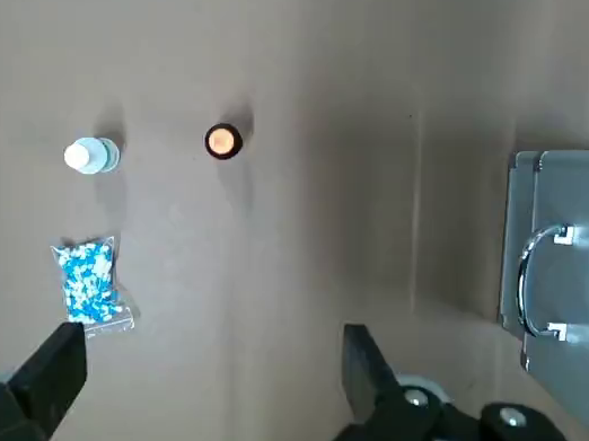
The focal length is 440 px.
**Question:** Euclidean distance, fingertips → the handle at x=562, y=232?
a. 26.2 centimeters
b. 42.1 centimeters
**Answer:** b

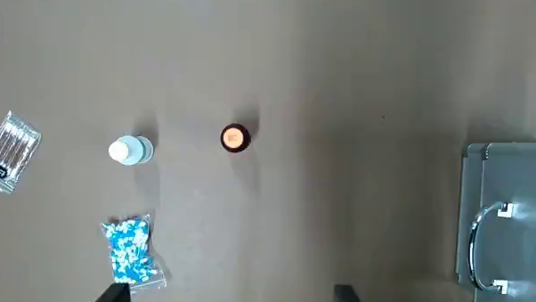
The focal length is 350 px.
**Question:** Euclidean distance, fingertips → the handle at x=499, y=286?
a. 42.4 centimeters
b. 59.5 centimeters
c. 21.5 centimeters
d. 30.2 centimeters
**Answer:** a

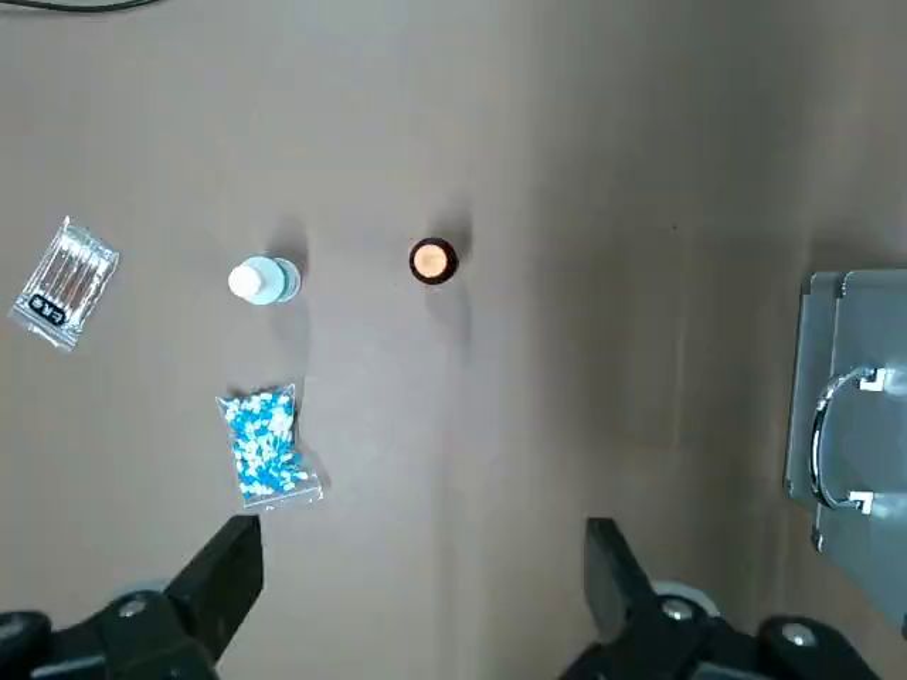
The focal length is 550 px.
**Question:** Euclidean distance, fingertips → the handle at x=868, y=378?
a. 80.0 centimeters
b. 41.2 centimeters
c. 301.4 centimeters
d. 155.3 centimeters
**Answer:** b

